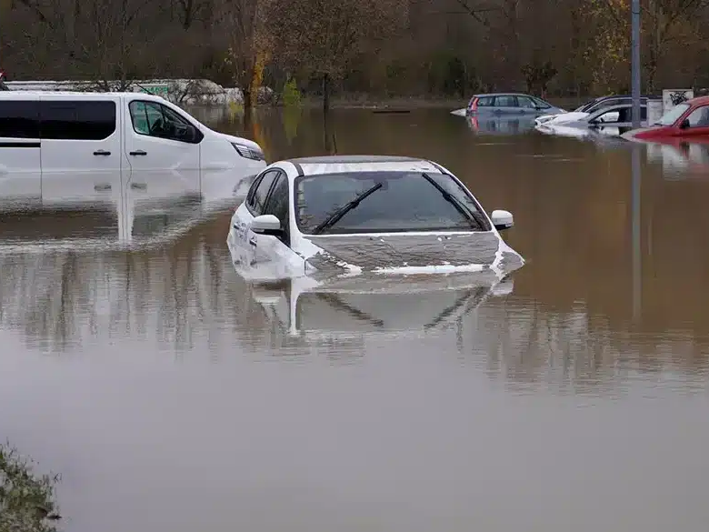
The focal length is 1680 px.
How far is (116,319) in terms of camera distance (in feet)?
43.6

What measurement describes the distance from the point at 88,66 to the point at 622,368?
168ft

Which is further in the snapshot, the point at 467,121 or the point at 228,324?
the point at 467,121

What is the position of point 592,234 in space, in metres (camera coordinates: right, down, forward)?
(2.81, -0.38, 19.88)

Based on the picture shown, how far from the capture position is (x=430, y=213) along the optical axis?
15.0m

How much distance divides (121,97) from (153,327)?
1786cm

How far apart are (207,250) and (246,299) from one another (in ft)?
14.7

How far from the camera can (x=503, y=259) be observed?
14642 mm

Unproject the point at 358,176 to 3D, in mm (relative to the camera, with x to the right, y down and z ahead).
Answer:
(37, -800, 15094)

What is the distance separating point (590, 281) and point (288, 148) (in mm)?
29441

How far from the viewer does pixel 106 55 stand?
2343 inches

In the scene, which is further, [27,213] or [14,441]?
[27,213]

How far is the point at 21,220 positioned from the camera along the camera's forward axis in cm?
2255

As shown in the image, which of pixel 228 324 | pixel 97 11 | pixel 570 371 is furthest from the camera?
pixel 97 11

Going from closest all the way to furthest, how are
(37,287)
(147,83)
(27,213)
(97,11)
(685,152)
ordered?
(37,287) < (27,213) < (685,152) < (97,11) < (147,83)

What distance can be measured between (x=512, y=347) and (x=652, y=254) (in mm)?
6090

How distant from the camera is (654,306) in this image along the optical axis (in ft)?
45.3

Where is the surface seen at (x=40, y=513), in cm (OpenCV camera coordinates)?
(-136, 107, 726)

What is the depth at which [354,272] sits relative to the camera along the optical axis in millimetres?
14180

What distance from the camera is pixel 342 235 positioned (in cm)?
1463

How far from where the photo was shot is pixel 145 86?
72.2 m

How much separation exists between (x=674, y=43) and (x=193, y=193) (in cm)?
4775

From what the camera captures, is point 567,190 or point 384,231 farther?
point 567,190
